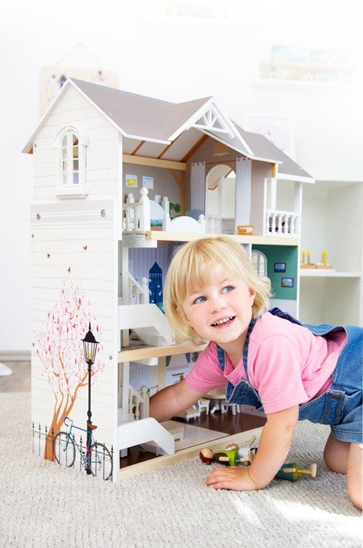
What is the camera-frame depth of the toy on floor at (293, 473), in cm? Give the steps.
Edges: (276, 474), (316, 474)
True size across the line of sight ≈ 8.2 cm
Size in pixels = 316 - 276 = 40 px
Focal length ≈ 590 px
Distance = focal length · true size / size in pixels = 590 · 8.2 / 40 = 121.0 cm
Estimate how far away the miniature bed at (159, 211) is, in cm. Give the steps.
Edges: (123, 214), (204, 215)
True size across the line of sight ≈ 17.9 cm
Size in pixels = √((204 - 123)² + (215 - 214)²) = 81 px
Distance = focal length · true size / size in pixels = 590 · 17.9 / 81 = 130.4 cm
